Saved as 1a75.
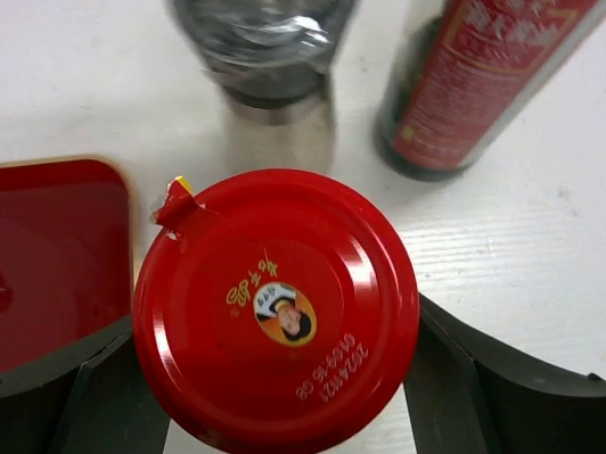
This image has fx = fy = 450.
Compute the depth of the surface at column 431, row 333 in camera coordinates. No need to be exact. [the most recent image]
about 0.11m
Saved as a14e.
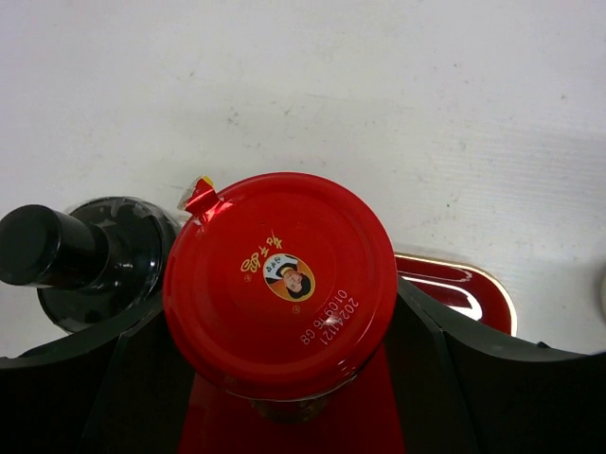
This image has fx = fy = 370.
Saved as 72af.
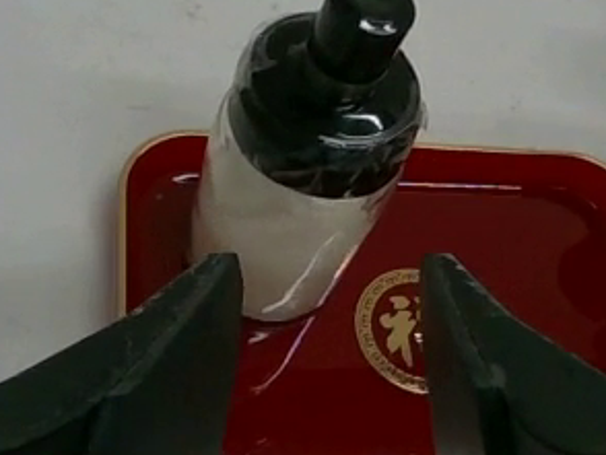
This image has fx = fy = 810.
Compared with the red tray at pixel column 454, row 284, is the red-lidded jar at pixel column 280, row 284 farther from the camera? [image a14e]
no
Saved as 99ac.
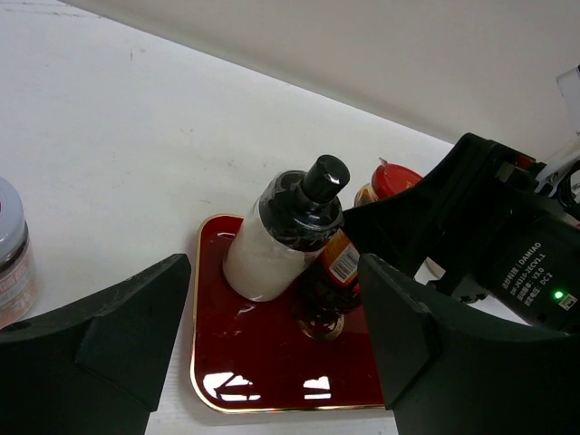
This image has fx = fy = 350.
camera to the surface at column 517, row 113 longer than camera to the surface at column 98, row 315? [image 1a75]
no
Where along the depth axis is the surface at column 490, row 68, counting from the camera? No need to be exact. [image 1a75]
about 0.15m
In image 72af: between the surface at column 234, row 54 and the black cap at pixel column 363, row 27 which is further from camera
the surface at column 234, row 54
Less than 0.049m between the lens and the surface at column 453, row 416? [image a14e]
no
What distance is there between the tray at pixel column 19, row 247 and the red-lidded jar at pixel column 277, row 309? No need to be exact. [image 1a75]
about 0.22m
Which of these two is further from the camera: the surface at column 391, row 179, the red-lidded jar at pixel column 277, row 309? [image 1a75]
the surface at column 391, row 179
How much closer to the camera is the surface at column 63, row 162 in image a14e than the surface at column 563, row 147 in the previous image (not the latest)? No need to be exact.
0.11m
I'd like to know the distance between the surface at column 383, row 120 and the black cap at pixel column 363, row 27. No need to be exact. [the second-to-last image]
about 0.03m
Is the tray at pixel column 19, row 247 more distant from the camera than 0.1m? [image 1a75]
yes
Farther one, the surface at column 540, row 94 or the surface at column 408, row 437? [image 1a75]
the surface at column 540, row 94
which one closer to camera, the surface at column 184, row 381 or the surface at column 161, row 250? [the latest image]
the surface at column 184, row 381
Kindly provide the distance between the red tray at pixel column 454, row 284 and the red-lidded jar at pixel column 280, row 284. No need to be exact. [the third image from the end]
about 0.15m
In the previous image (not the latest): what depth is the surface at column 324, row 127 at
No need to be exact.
about 0.23m
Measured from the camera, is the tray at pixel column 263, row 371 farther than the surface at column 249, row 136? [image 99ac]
no
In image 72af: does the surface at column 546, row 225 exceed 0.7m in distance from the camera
no
